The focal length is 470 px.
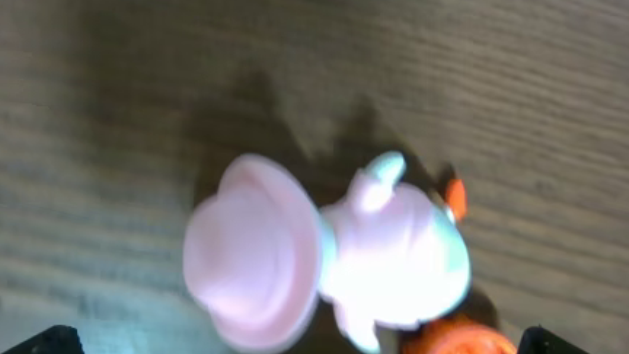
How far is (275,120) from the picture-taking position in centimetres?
20.1

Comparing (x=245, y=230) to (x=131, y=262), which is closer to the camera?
(x=245, y=230)

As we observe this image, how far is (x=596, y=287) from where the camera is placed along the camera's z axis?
24.9cm

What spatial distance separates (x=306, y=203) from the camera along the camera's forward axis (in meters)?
0.150

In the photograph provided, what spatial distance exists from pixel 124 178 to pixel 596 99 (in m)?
0.228

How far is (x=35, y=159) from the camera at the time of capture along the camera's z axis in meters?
0.176

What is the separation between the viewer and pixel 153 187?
189 millimetres

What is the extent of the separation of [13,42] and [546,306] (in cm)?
26.7

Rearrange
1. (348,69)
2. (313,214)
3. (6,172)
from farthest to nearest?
(348,69), (6,172), (313,214)

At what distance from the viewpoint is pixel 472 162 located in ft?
0.744

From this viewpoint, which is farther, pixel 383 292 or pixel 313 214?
pixel 383 292

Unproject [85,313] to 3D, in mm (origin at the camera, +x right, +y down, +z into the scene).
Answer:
(-92, 55, 183)

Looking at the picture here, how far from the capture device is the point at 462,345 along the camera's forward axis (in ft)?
0.665

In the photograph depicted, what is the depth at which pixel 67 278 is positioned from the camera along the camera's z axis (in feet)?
0.594

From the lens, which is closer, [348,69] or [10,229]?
[10,229]

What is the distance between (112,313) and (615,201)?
248mm

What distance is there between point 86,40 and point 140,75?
0.078 feet

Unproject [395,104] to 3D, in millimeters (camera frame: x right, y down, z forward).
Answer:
(36, -33, 215)

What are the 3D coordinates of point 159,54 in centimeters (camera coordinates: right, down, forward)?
(-6.2, -4.9, 18.7)

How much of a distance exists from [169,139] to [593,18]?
213mm

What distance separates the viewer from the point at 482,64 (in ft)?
0.742

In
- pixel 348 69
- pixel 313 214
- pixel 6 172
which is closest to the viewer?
pixel 313 214

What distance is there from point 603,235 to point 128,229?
23.2cm
